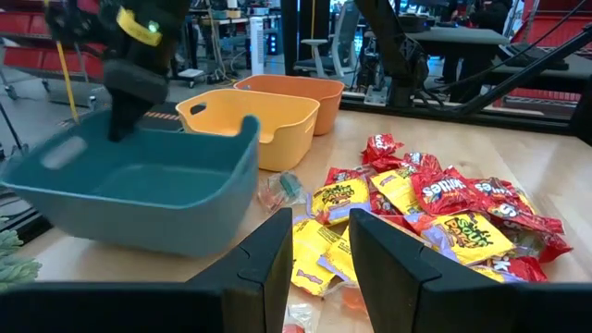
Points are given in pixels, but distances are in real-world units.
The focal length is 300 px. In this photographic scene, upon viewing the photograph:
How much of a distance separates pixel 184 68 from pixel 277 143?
14.979ft

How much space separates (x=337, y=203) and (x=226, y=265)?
0.923 feet

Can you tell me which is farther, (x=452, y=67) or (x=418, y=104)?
(x=452, y=67)

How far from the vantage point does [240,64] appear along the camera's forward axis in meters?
4.282

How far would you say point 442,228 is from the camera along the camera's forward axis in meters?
0.279

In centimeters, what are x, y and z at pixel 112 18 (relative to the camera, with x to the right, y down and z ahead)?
(-18.0, -14.7, 28.6)

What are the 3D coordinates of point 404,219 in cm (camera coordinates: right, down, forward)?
(10.6, 5.0, 29.8)

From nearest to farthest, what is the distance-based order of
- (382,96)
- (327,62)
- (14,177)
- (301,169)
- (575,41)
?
(14,177) < (301,169) < (575,41) < (382,96) < (327,62)

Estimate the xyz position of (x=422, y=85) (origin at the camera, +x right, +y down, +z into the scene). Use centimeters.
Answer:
(28.9, -19.7, 69.8)

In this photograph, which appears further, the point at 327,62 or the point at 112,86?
the point at 327,62

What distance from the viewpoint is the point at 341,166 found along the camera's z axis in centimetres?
46.5

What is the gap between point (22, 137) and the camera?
2633mm

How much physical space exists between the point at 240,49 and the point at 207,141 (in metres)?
4.203

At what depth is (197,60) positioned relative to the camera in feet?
14.258

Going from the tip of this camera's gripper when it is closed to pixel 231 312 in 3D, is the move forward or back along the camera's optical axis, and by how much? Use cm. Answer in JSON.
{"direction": "back", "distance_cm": 6.8}

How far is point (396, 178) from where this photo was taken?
355 mm

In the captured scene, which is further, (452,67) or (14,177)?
(452,67)

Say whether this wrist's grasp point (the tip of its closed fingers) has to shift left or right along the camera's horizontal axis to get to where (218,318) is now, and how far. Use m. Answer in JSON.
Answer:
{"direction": "left", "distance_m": 0.020}

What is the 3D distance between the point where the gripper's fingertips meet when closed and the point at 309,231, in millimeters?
200

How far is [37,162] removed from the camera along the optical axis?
27.9 centimetres

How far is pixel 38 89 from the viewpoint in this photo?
379.3cm

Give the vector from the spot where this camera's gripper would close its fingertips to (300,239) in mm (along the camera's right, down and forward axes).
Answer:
(-9, 49, 185)

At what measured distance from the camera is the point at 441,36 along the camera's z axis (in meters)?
1.061

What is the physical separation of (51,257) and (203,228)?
16.3cm

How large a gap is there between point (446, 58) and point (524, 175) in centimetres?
78.2

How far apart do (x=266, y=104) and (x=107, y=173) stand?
274 millimetres

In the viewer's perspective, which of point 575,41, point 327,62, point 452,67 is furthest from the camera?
point 327,62
